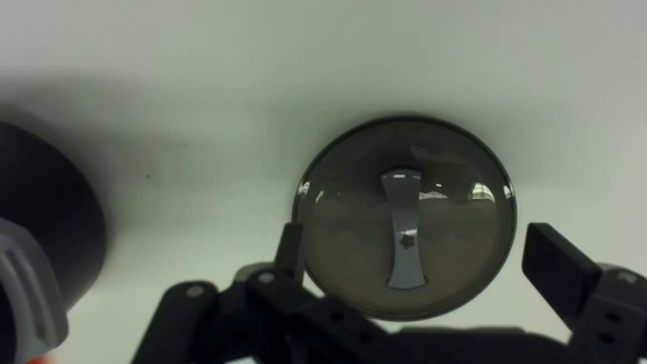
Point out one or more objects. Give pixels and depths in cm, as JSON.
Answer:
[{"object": "grey bar handle", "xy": [405, 224], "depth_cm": 20.4}, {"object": "lid", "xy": [341, 235], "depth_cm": 21.2}]

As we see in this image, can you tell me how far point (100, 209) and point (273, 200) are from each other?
0.090m

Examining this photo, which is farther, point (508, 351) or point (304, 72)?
point (304, 72)

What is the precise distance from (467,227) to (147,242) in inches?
6.73

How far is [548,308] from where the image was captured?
223 millimetres

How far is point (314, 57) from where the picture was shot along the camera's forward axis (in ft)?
0.624

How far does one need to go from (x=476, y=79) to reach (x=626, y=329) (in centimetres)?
13.0

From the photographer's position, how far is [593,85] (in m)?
0.186

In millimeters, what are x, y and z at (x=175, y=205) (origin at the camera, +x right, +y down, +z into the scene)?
(-78, 13, 217)

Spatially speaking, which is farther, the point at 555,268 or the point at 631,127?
the point at 631,127

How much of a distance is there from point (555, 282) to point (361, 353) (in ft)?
0.291

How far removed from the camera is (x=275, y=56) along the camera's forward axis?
7.53 inches

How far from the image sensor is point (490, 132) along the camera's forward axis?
0.196 meters

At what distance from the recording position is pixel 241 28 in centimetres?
18.9

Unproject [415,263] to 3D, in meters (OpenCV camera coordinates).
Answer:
(0.048, 0.042, 0.211)

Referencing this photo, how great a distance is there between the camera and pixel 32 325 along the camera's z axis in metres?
0.148

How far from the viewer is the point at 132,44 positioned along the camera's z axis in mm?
194

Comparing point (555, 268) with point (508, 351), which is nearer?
point (508, 351)
